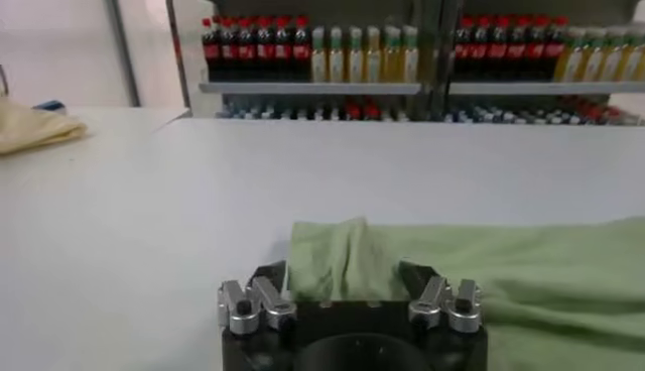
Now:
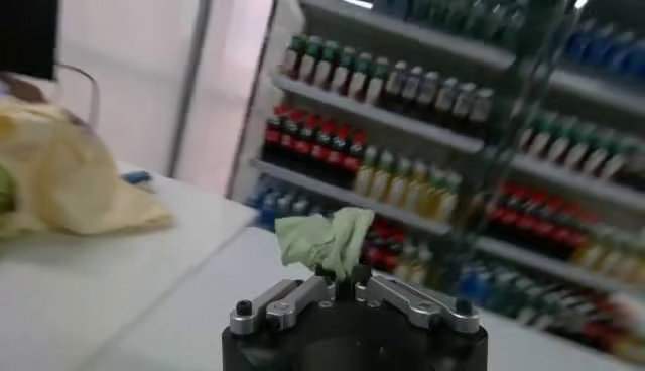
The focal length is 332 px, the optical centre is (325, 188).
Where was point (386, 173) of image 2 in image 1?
[340, 50]
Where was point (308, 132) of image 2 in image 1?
[246, 34]
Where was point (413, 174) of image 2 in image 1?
[368, 42]
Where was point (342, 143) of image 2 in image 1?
[283, 34]
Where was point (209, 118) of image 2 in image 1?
[154, 64]
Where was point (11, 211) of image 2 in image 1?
out of view
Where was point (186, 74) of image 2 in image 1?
[110, 23]
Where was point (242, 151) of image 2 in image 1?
[186, 80]
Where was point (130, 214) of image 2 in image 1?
[29, 131]
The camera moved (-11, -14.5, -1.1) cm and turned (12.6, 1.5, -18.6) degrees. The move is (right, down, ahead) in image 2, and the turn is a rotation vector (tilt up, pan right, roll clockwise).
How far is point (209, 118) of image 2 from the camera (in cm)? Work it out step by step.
In image 1: (154, 64)
Lens distortion: small
With the camera's turn undone = (154, 64) rotated by (-12.6, -1.5, 18.6) degrees = (190, 94)
Parallax in y = 94 - 118 = -24 px
Pixels from centre = 94 - 188 = -94 px
Depth = (focal length × move down - pixels from centre × move ahead) / parallax = (332 × (-14.5) - (-94) × (-1.1)) / (-24) = (-4814 - 103.4) / (-24) = -4917.4 / (-24) = 204.9 cm
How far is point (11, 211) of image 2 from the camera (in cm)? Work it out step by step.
In image 1: out of view, so can't triangulate
Estimated depth ≈ 38.4 cm
